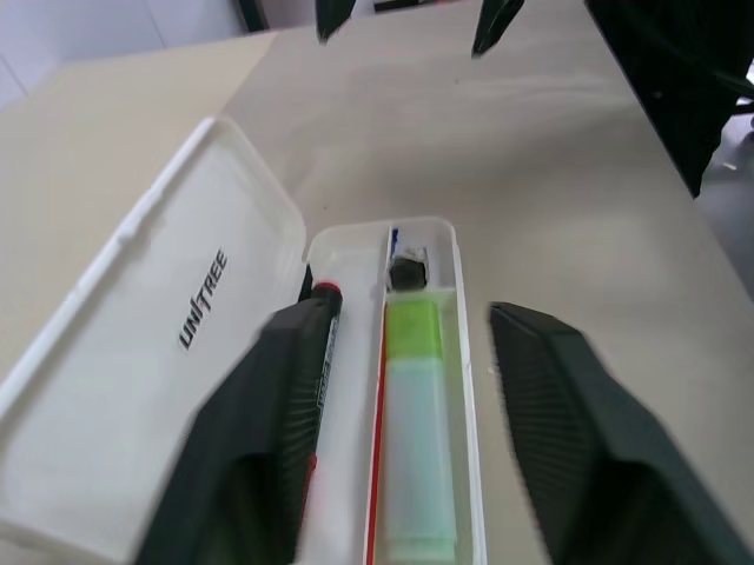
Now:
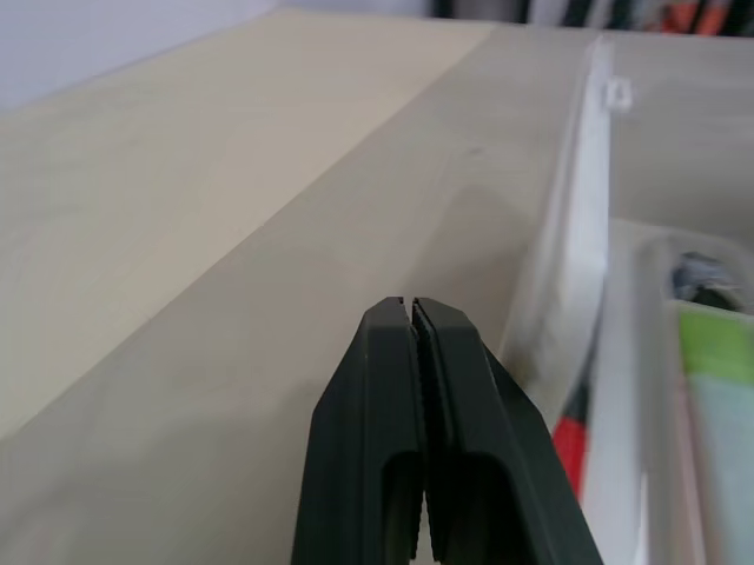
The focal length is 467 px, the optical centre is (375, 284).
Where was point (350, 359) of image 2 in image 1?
on the gripper
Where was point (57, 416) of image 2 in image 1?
out of view
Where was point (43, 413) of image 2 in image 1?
out of view
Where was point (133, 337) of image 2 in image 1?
out of view
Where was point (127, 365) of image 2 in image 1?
out of view
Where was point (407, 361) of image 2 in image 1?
on the gripper
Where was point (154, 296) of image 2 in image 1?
out of view
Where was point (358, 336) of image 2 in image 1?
on the gripper
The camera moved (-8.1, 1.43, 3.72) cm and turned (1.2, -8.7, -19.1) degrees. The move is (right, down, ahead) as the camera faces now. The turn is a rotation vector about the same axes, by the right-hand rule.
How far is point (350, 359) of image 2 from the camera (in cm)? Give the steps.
Match in image 1: it moves with the camera, so can't triangulate
Estimated depth ~ 7.3 cm
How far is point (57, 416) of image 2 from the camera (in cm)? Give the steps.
Match in image 1: out of view, so can't triangulate
Estimated depth ~ 17.6 cm
